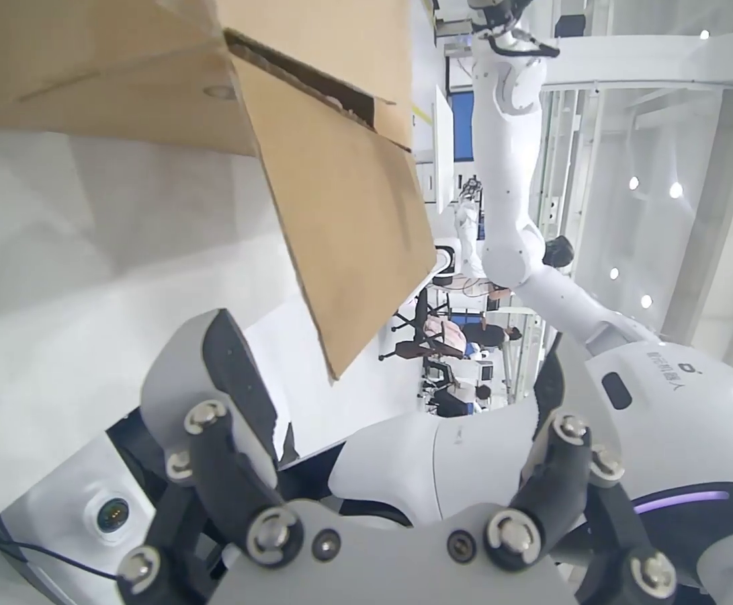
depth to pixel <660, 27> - 3607 mm
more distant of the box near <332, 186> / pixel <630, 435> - pixel <630, 435>
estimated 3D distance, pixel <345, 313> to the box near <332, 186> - 61 mm
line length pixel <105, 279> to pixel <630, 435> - 497 mm
